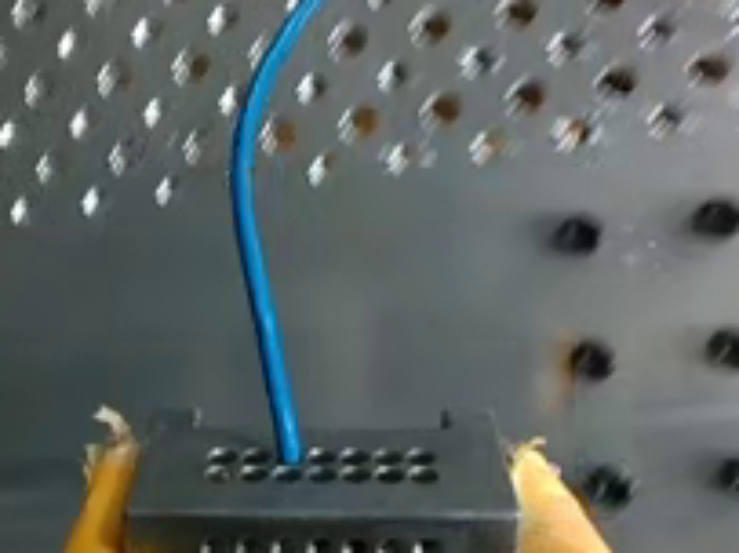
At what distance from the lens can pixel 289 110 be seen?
26.9 centimetres

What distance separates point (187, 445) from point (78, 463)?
0.559 feet

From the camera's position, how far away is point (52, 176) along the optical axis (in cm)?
28.0

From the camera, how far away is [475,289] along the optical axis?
0.26 m

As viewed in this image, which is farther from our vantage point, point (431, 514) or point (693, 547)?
point (693, 547)

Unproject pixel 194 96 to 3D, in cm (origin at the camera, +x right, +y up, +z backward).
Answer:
(-4.3, 4.5, -27.3)

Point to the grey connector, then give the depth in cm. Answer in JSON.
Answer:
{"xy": [322, 507], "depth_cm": 11.0}

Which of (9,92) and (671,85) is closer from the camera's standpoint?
(671,85)

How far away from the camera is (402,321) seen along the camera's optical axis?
267 mm

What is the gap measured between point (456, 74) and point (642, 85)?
0.04m

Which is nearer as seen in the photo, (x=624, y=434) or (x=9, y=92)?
(x=624, y=434)

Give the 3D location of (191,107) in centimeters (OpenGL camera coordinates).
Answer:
(-4.4, 4.2, -27.3)

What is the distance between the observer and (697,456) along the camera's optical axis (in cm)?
25.7

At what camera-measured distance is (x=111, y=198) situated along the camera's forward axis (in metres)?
0.28

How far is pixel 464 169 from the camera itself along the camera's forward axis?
10.37 inches

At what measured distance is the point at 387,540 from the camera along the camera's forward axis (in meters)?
0.11

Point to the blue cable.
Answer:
(256, 241)

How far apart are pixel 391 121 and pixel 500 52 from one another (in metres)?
0.03

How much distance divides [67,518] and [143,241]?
0.249 ft
